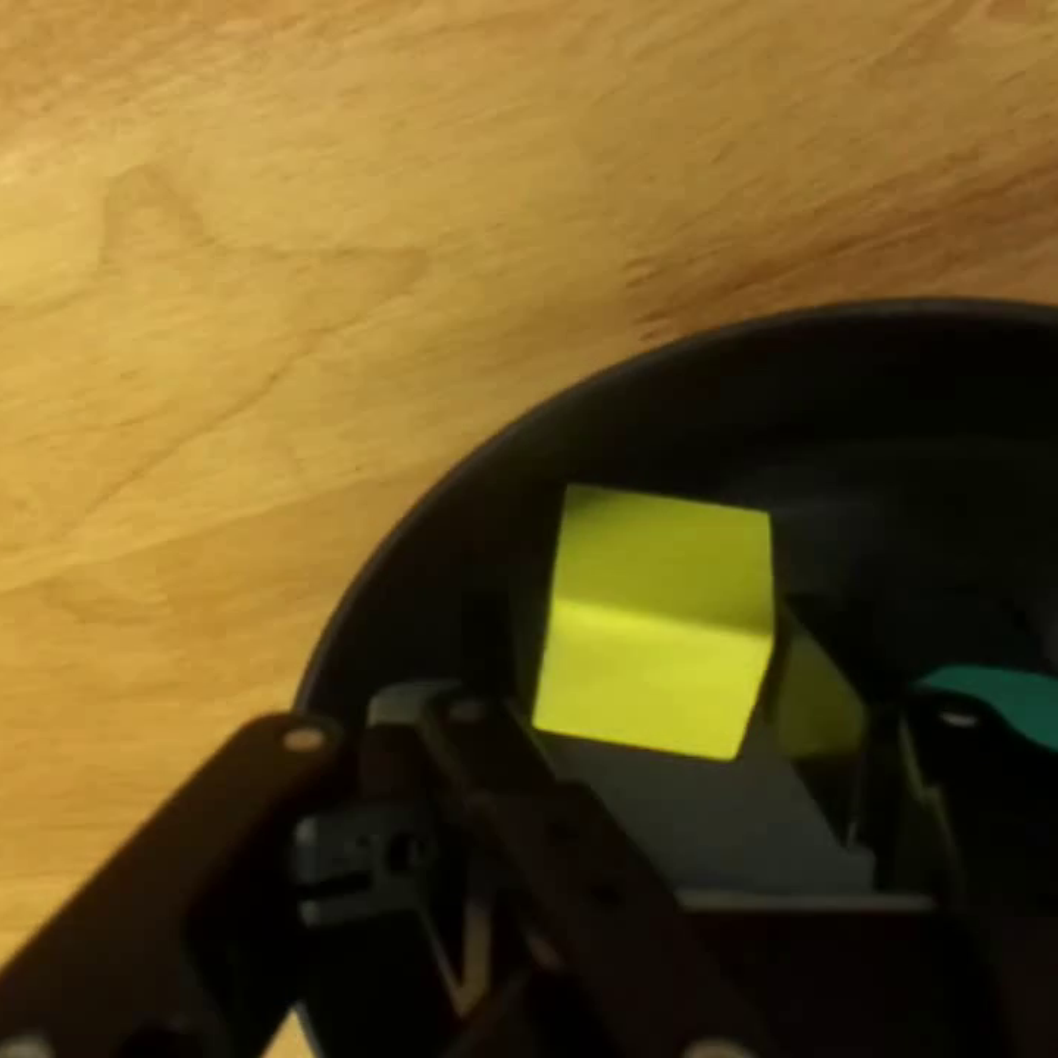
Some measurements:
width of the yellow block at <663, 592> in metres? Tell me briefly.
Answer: About 0.032 m, judging by the image.
